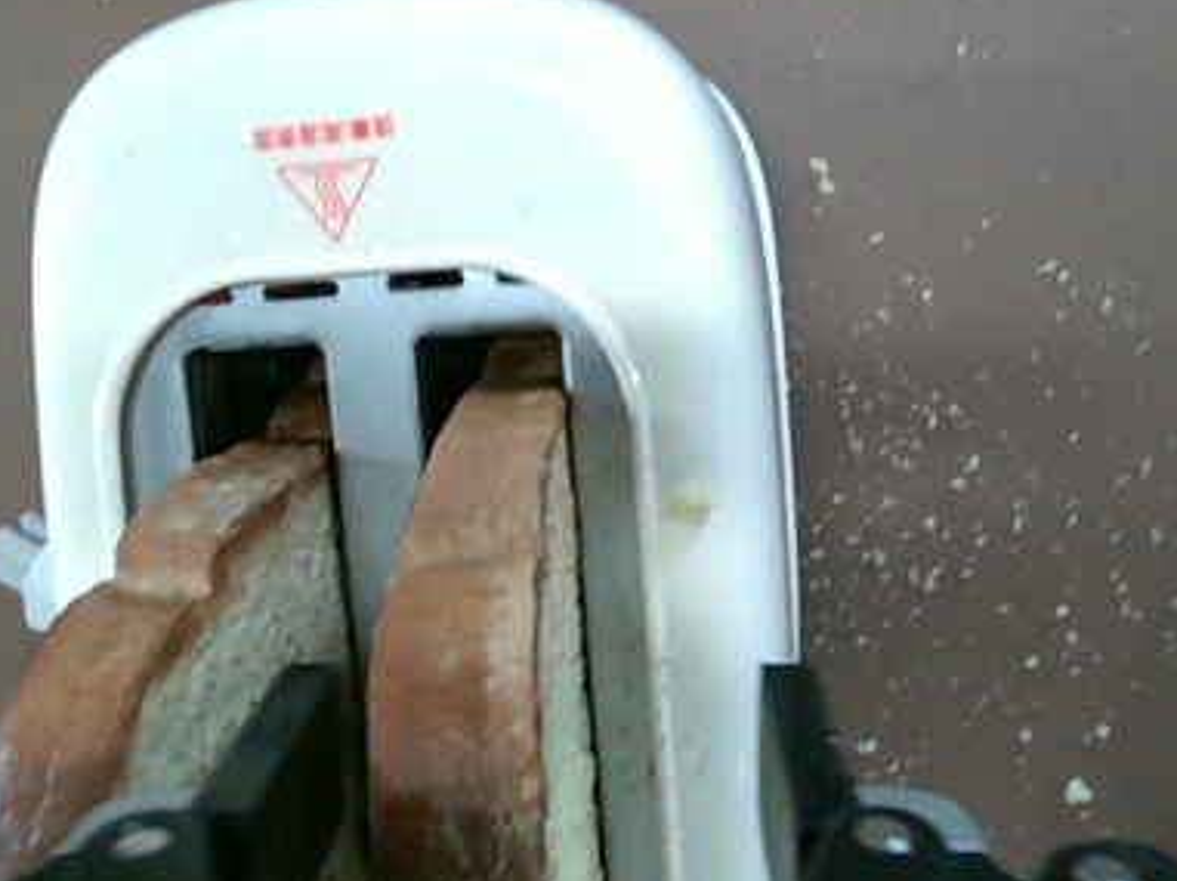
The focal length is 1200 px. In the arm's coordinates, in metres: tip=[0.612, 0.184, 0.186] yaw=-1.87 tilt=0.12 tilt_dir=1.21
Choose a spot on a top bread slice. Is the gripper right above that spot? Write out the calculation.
Top bread slice: at (477, 712)
Spot straight below the gripper: (547, 722)
Error right in the image ~ 0.000 m
Error up in the image ~ 0.017 m
Image right, in the arm's axes = (cos(yaw), sin(yaw)) = (cos(-1.87), sin(-1.87)) = (-0.295, -0.956)
Image up, in the arm's axes = (-sin(yaw), cos(yaw)) = (0.956, -0.295)
Move = error right * image right + error up * image up = 0.000 * (-0.295, -0.956) + 0.017 * (0.956, -0.295) = (0.016, -0.005) m
Goal = tip + move = (0.612, 0.184) + (0.016, -0.005) = (0.628, 0.179) m
Distance to move = sqrt(0.016**2 + (-0.005)**2) = 0.017 m
Lined up (within 0.02 m)? 0.017 < 0.02, so yes
